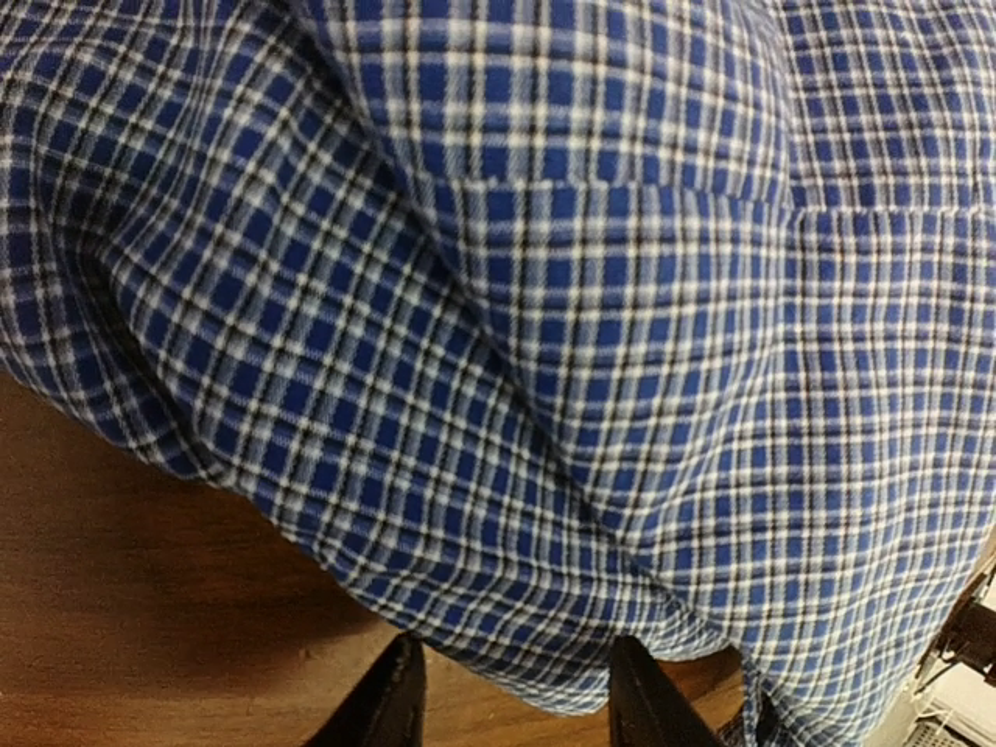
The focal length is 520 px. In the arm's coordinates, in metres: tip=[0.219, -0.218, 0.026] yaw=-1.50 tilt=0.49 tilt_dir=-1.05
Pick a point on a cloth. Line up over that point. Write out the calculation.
Cloth: pixel (576, 315)
Spot straight below the gripper: (516, 660)
Error right in the picture ≈ 0.000 m
Error up in the picture ≈ 0.066 m
Picture right, in the arm's axes = (cos(yaw), sin(yaw)) = (cos(-1.50), sin(-1.50)) = (0.071, -0.997)
Picture up, in the arm's axes = (-sin(yaw), cos(yaw)) = (0.997, 0.071)
Move = error right * picture right + error up * picture up = 0.000 * (0.071, -0.997) + 0.066 * (0.997, 0.071) = (0.066, 0.005) m
Goal = tip + move = (0.219, -0.218) + (0.066, 0.005) = (0.285, -0.213) m
Length of the move = sqrt(0.066^2 + 0.005^2) = 0.066 m
Lined up before moving (within 0.02 m)? 0.066 >= 0.02, so no
